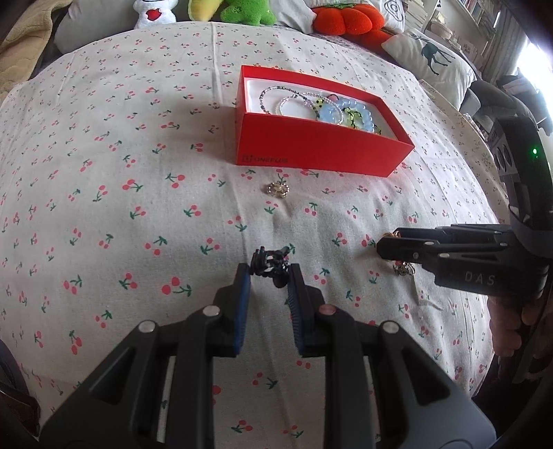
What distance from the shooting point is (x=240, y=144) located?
0.526 ft

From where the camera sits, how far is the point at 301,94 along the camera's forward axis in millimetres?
193

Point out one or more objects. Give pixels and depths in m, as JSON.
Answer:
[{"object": "red box", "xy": [321, 152], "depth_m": 0.178}, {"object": "small silver charm", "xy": [277, 189], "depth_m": 0.174}]

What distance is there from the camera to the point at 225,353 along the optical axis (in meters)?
0.06

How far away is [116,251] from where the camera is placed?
0.12 m

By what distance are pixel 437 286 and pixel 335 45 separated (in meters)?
0.58

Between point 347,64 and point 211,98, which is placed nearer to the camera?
point 211,98

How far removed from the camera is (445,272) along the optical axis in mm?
84

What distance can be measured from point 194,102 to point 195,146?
73 mm

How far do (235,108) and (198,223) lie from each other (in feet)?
0.49

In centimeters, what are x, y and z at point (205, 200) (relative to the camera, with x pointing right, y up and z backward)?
(-4.5, 1.3, -15.1)

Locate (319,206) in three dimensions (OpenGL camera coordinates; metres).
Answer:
(0.044, 0.009, -0.173)

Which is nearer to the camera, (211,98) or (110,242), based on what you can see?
(110,242)

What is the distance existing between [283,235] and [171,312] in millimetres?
94

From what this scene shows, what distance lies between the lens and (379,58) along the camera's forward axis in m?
0.41

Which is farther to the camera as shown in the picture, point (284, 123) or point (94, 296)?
point (284, 123)

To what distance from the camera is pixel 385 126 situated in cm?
20.6

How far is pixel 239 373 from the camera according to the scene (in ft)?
0.32
